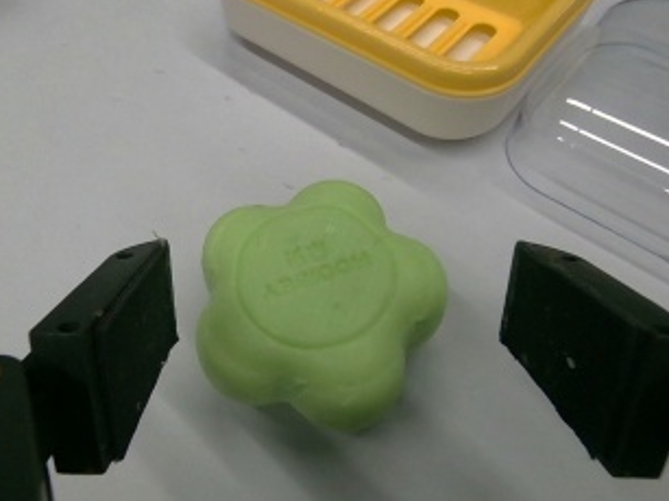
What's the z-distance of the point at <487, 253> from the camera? approx. 15.7 cm
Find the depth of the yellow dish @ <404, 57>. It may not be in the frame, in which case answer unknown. approx. 15.5 cm
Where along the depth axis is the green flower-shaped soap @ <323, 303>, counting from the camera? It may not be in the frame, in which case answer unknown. approx. 10.9 cm
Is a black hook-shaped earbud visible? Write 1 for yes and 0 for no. 0
